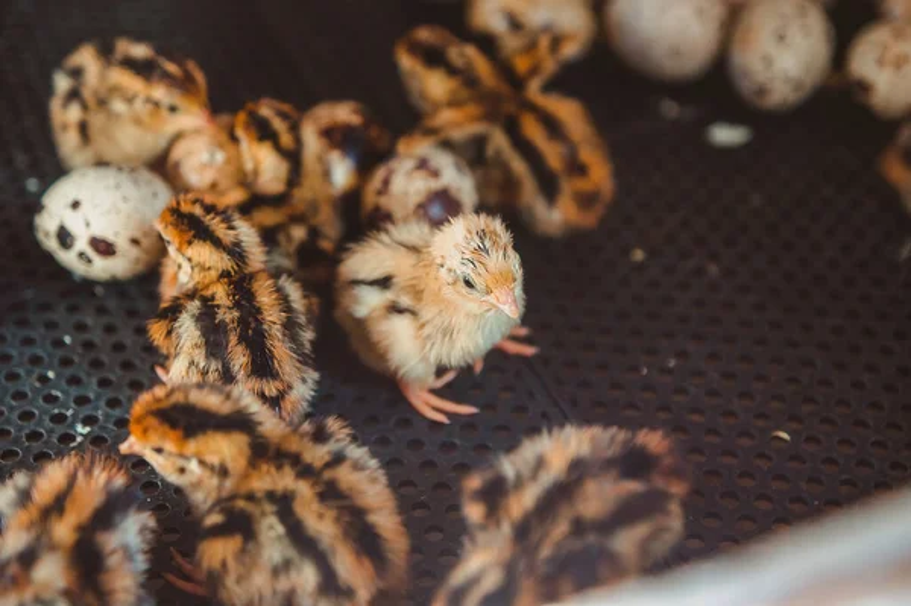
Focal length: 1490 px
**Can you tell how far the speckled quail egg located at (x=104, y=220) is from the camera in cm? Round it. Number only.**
34

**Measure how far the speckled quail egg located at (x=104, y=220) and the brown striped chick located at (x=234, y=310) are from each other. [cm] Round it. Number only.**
5

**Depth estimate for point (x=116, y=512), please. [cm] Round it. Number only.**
28

